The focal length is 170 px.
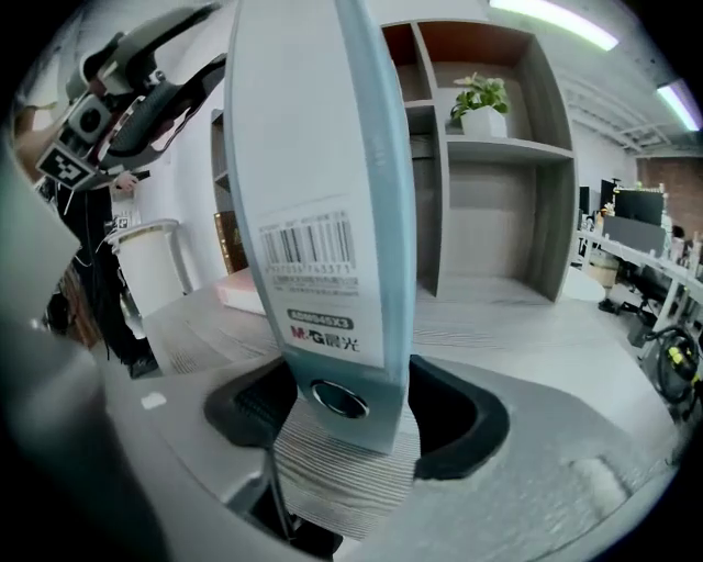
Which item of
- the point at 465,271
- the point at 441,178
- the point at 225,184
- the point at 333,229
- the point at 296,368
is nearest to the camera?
the point at 333,229

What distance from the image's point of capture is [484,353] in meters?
0.16

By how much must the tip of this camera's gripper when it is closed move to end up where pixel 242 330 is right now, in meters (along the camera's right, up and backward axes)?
(-0.183, -0.041, -0.146)

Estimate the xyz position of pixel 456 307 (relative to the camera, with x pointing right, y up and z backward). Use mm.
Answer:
(180, -53, -254)

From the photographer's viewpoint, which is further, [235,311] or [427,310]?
[235,311]

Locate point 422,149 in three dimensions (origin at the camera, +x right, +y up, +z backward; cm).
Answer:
(15.6, 27.9, -29.4)

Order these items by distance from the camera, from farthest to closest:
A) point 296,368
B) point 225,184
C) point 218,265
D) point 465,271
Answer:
point 218,265
point 225,184
point 465,271
point 296,368

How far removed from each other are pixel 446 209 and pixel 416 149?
0.601ft

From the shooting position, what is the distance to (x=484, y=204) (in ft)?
0.99

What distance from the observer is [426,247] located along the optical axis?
38.6cm

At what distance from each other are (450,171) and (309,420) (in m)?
0.49

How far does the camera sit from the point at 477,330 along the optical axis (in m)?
0.20

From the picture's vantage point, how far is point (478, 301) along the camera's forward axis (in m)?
0.26

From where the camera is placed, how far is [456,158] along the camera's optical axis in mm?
266

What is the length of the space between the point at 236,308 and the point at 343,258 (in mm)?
380

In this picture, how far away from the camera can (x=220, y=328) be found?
25.9cm

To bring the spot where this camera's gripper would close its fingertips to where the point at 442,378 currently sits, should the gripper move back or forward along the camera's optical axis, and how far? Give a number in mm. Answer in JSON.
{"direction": "back", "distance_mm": 52}

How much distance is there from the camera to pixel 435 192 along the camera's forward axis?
323mm

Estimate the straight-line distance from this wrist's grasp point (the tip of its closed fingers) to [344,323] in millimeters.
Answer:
67

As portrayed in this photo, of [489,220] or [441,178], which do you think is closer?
[441,178]

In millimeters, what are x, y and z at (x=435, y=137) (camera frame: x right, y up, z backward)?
(148, 244, -220)

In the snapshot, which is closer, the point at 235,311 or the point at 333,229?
the point at 333,229

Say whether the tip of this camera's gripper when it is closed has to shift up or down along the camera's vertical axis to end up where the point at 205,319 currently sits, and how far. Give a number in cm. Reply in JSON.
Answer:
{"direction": "down", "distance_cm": 4.0}

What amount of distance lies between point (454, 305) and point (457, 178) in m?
0.28

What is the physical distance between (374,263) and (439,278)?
0.28m

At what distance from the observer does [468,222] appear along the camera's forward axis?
1.086 feet

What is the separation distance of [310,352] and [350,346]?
1.9 centimetres
